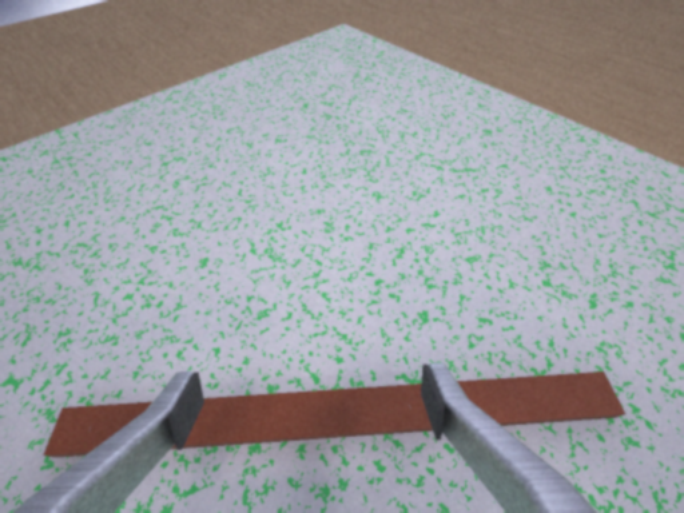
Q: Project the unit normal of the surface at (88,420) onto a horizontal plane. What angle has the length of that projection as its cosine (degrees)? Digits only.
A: 90
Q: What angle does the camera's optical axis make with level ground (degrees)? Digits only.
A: 53
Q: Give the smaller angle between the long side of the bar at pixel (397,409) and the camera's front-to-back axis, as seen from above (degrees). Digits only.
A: 87
